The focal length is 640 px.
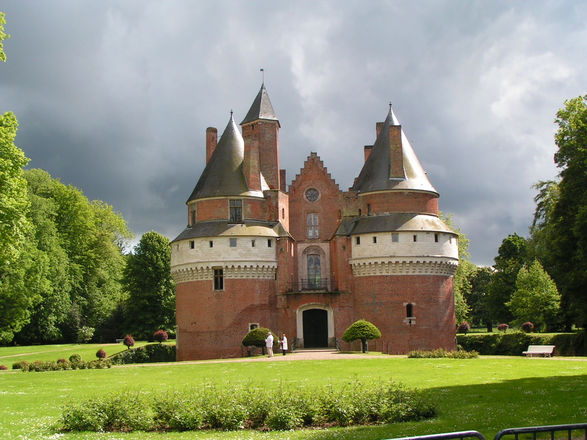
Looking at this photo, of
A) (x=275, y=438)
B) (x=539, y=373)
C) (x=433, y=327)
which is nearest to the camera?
(x=275, y=438)

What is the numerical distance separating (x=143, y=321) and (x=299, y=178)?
70.2ft

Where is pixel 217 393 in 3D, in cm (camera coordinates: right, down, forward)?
(-190, 436, 1597)

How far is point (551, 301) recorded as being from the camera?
5419cm

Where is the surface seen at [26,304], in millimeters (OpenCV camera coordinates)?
(-19853, 6271, 47344)

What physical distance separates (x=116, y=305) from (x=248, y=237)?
2866 centimetres

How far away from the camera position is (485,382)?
1917cm

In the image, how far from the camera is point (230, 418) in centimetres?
1415

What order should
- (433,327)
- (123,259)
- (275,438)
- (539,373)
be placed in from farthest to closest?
(123,259)
(433,327)
(539,373)
(275,438)

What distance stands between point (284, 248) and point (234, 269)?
3824 mm

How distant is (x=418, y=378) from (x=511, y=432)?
46.9ft

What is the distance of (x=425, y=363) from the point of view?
2688 cm

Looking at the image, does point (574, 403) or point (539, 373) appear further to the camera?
point (539, 373)

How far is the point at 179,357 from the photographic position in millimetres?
43594

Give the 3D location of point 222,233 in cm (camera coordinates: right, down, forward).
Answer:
(-482, 93, 4316)

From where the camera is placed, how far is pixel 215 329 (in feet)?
138

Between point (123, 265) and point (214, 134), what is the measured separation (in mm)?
25022

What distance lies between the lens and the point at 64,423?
46.3 ft

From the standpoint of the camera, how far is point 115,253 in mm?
68500

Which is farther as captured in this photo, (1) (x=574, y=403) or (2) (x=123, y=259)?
(2) (x=123, y=259)

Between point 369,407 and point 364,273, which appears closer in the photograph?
point 369,407

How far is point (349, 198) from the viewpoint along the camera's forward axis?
4578 cm

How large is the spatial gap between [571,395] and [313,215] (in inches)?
1302
